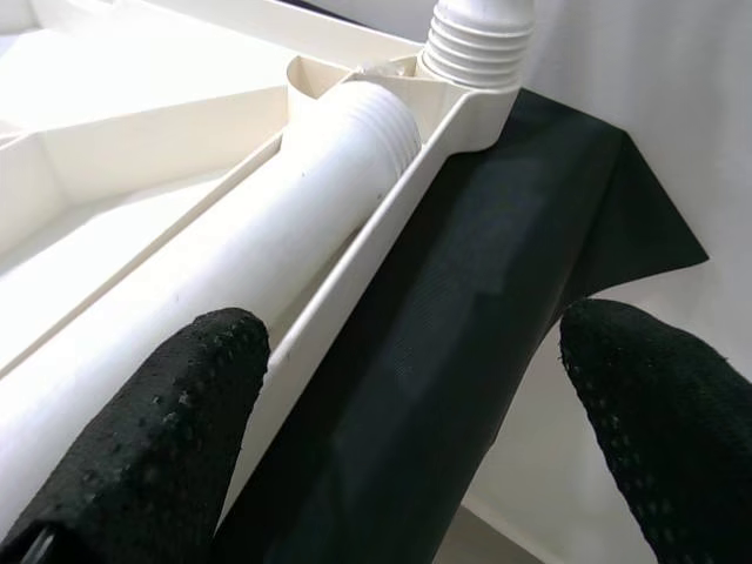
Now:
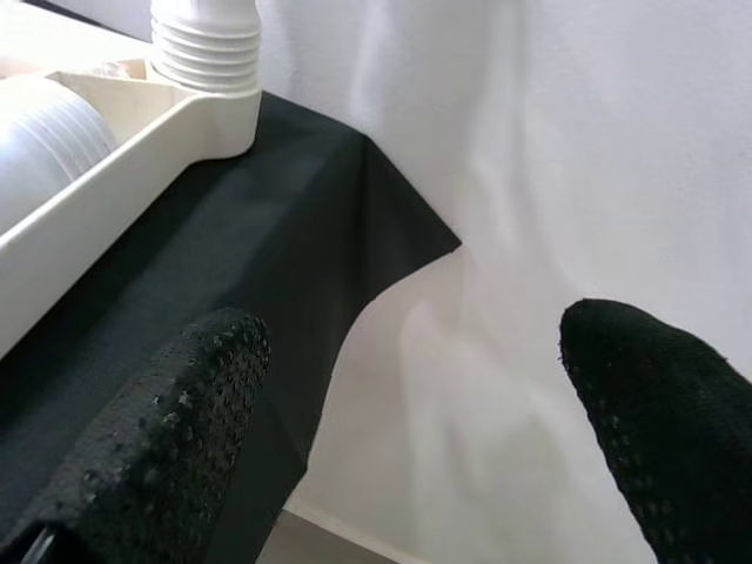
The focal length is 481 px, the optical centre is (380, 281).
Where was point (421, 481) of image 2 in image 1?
hidden
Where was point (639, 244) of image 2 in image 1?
out of view
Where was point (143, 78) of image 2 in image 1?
[416, 75]
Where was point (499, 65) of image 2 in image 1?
out of view
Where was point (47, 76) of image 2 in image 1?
[353, 78]
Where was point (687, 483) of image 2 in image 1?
on the gripper
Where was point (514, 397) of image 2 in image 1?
out of view
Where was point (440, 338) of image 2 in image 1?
hidden
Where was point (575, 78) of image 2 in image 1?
out of view
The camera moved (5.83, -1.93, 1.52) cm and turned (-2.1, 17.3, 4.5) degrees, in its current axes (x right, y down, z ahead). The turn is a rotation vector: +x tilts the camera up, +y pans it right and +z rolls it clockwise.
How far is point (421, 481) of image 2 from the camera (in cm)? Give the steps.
Match in image 1: hidden, so can't triangulate
Estimated depth ≈ 55.1 cm
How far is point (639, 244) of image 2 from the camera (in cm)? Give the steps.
Match in image 1: out of view, so can't triangulate
Estimated depth ≈ 31.8 cm
